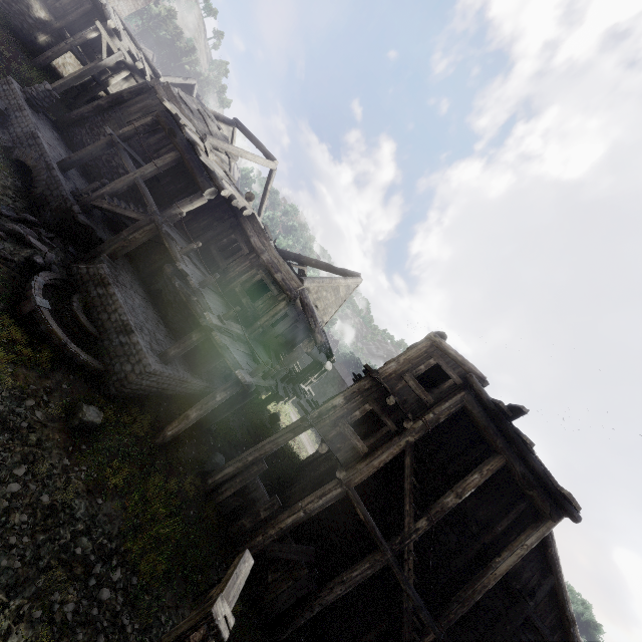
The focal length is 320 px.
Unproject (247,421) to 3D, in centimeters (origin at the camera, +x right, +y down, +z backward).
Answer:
(-361, 493, -1570)

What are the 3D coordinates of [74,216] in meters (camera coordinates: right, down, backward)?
(-9.21, -3.92, -12.00)

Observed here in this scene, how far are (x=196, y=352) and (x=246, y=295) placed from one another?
10.1 feet

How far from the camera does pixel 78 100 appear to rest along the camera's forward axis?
65.6 ft

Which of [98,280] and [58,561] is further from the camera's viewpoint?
[98,280]

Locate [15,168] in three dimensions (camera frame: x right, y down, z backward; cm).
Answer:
(-1204, -603, -1266)

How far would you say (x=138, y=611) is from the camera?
6820 mm

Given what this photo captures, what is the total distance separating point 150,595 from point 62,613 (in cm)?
192

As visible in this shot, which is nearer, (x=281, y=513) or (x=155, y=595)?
(x=155, y=595)

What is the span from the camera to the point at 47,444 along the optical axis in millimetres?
7371

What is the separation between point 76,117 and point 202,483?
61.7 feet

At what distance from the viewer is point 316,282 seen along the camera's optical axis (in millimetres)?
14164

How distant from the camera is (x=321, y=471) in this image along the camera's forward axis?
12.6 meters

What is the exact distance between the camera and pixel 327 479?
1237 cm

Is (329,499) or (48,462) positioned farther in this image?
(329,499)

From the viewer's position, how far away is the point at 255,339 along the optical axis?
14.3 metres

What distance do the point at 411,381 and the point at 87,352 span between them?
34.3 feet

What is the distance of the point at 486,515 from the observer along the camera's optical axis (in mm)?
12062

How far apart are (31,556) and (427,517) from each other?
387 inches

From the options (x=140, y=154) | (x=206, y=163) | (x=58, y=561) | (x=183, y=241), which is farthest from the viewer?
(x=140, y=154)

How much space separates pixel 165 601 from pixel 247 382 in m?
5.37

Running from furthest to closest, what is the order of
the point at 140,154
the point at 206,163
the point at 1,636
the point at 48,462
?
the point at 140,154 > the point at 206,163 > the point at 48,462 > the point at 1,636

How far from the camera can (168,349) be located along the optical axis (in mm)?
10859
